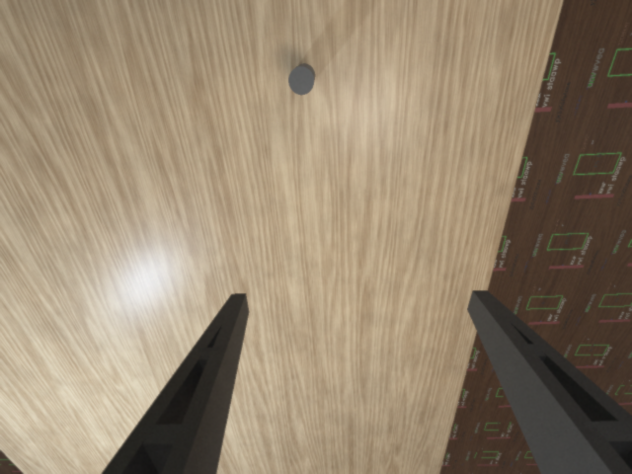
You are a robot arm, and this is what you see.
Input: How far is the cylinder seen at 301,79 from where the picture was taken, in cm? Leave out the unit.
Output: 30.0
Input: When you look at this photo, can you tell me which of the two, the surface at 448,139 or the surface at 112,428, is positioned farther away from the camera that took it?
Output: surface at 112,428
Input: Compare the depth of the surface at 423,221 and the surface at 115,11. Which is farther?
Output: surface at 423,221
